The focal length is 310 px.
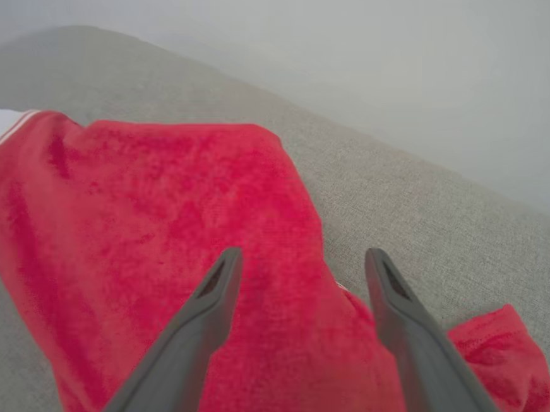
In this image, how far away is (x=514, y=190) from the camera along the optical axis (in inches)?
15.52

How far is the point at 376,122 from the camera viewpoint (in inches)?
17.42

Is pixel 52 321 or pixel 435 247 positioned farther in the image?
pixel 435 247

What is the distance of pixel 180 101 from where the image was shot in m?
0.31

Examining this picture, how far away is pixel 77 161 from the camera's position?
0.21 m

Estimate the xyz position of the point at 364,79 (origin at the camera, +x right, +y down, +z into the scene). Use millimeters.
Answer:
(123, -175, 419)

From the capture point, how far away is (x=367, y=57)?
39.8cm

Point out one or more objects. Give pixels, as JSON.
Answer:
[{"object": "red cloth", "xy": [149, 215]}]

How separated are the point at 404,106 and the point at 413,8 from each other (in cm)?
12.2

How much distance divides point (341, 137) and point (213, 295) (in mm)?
234

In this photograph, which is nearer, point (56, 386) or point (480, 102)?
point (56, 386)

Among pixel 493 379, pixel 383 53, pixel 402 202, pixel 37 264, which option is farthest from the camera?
pixel 383 53

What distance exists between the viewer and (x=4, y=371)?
174mm

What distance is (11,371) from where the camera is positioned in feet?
0.57

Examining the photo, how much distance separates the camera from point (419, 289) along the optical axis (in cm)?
18.9

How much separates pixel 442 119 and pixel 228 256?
0.40 meters

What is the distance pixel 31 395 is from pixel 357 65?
447 millimetres

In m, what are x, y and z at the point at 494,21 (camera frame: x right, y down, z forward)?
(0.226, -0.190, 0.295)
